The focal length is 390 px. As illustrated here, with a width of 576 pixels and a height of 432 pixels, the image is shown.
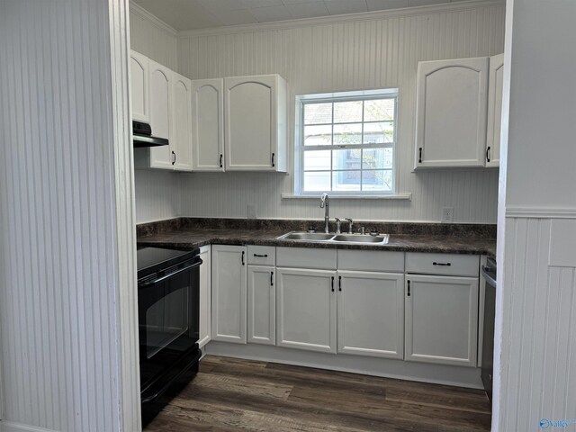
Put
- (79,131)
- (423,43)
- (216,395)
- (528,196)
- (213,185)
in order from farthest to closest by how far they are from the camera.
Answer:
(213,185) > (423,43) > (216,395) > (79,131) > (528,196)

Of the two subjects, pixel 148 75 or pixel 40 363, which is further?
pixel 148 75

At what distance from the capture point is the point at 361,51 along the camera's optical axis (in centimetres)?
317

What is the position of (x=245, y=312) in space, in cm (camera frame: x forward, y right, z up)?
(290, -31, -71)

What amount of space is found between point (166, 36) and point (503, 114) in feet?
9.59

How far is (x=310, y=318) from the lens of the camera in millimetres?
2789

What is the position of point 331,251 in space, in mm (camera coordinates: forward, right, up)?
(2715, 301, -245)

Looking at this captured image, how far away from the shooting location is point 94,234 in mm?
1758

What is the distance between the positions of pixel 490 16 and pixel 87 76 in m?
2.77

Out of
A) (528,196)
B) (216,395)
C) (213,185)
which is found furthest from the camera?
(213,185)

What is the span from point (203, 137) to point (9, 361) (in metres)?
2.02

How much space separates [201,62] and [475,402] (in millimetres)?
3345

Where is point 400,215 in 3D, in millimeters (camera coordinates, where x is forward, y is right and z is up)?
(3186, 912, 4)

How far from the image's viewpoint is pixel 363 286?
2676mm

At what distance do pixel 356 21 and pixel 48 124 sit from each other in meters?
2.41

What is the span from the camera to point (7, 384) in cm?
196

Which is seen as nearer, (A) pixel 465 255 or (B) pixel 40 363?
(B) pixel 40 363

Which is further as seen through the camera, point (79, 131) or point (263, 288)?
point (263, 288)

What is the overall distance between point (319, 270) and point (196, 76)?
2098 millimetres

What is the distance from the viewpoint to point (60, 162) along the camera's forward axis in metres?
1.79

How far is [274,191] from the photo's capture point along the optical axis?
345cm

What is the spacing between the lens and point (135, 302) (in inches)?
72.9

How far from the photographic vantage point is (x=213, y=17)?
3.19 metres
